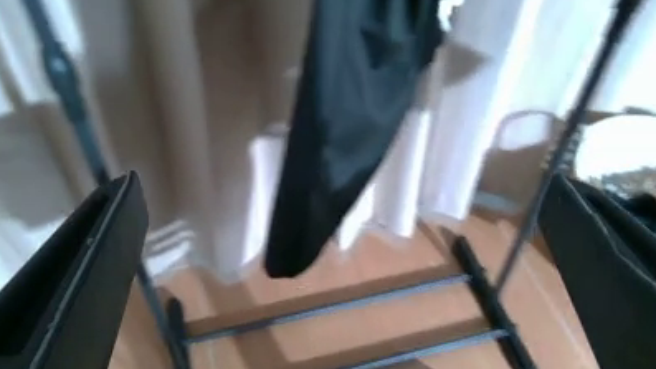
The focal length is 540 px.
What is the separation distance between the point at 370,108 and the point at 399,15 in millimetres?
92

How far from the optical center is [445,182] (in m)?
1.40

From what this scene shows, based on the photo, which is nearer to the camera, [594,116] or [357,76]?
[357,76]

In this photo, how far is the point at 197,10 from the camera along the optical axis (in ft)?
2.85

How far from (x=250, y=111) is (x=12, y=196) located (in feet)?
1.62

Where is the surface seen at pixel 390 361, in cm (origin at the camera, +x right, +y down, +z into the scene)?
(14.1, 40.2, 121.1)

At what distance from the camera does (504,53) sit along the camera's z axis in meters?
1.09

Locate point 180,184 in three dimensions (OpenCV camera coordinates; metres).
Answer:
(-0.324, 0.001, 1.178)

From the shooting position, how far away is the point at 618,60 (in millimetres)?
1247

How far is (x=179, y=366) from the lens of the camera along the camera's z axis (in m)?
1.14

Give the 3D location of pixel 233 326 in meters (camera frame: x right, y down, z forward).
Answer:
(-0.225, 0.338, 1.257)

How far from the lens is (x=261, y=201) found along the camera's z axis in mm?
1255

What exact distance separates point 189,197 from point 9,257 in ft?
1.38

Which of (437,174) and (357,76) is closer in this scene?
(357,76)

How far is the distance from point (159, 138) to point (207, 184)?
0.13 metres

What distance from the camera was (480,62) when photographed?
3.681ft

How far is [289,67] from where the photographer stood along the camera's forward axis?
0.99 metres

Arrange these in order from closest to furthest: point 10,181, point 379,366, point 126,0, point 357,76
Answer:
1. point 357,76
2. point 126,0
3. point 10,181
4. point 379,366

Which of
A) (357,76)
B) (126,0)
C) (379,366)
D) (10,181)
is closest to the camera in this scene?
(357,76)

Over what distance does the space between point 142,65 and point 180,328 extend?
2.026 feet

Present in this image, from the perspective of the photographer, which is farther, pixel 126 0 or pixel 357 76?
pixel 126 0

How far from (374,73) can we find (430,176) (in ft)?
2.88

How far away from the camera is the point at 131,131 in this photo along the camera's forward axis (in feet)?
3.37
